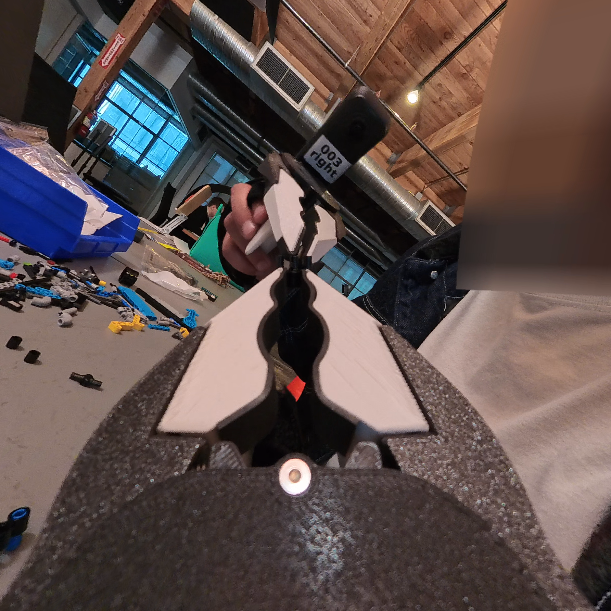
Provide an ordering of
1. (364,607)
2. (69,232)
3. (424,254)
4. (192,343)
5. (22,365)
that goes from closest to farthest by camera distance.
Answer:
(364,607), (192,343), (22,365), (424,254), (69,232)

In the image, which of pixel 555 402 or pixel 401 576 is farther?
pixel 555 402

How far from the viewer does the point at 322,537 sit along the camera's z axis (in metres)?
0.04

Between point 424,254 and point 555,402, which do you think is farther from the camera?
point 424,254

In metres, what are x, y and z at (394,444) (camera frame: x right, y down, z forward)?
(0.019, 0.031, 0.062)

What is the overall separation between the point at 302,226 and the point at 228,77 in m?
5.72

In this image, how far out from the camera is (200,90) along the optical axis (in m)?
4.83

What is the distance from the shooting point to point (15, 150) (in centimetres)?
40.5

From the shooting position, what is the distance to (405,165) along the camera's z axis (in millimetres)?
3717

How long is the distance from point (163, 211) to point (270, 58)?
6.818ft

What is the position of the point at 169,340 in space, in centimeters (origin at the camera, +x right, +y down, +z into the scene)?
(-20.4, 5.2, 40.9)

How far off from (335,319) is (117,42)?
4.96 m

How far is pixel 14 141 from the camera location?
0.42 m

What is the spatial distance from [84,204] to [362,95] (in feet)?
1.27

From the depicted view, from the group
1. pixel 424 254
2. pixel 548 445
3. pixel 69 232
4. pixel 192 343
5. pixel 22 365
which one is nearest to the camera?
pixel 192 343

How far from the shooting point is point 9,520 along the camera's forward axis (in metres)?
0.12

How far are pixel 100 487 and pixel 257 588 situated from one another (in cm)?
3.5

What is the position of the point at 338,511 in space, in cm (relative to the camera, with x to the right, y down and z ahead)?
(0.6, 3.5, 4.8)

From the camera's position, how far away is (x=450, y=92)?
2876mm

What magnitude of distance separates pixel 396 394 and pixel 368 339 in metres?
0.02

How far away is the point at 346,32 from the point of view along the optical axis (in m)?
2.92

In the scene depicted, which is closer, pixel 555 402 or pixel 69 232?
pixel 555 402

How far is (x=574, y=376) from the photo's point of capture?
7.93 inches
